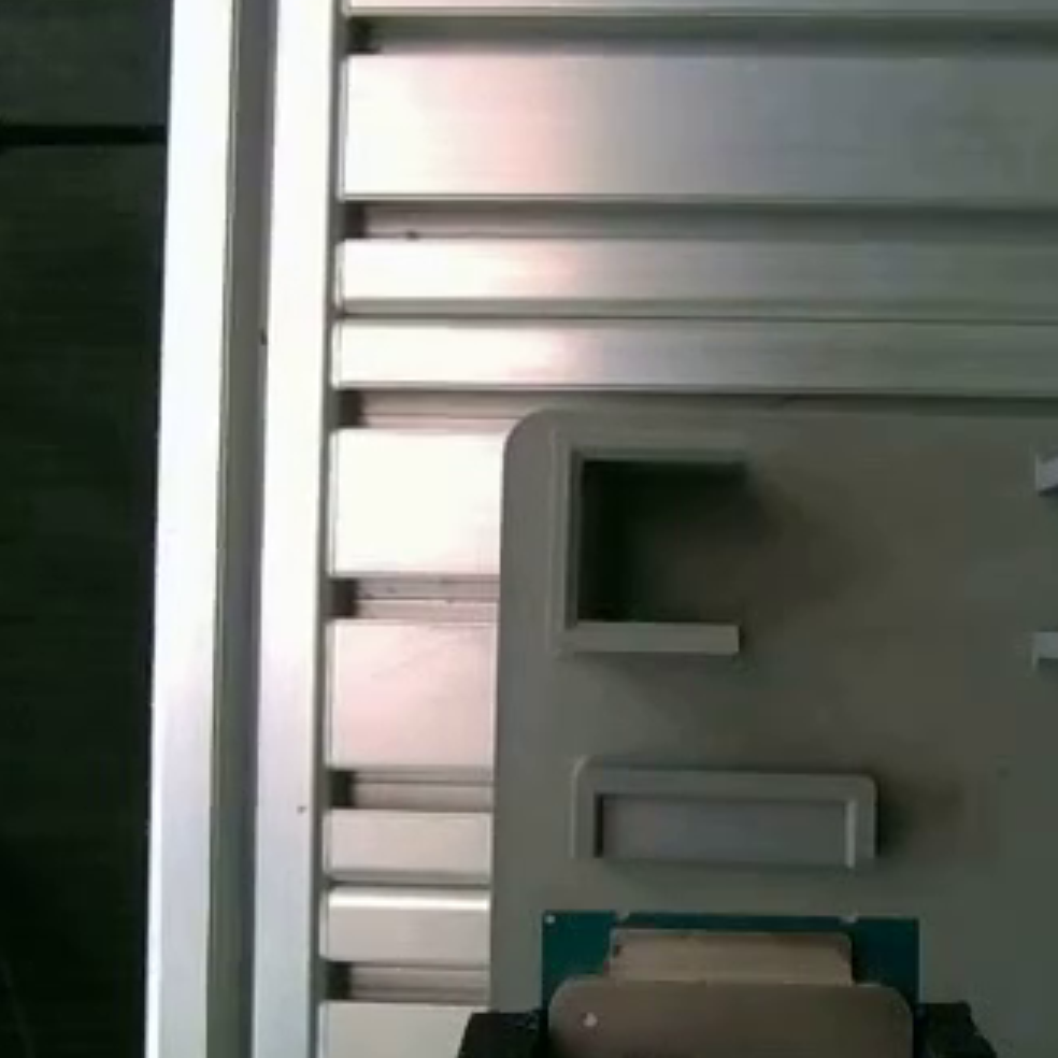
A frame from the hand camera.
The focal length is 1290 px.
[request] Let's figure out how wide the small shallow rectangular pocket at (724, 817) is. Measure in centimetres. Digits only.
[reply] 2.0
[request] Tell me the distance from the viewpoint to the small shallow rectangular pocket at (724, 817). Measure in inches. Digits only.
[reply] 9.8
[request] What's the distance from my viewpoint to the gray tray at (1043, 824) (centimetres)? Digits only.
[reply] 25.5
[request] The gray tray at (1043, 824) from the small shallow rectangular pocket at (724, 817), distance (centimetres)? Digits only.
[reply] 6.5
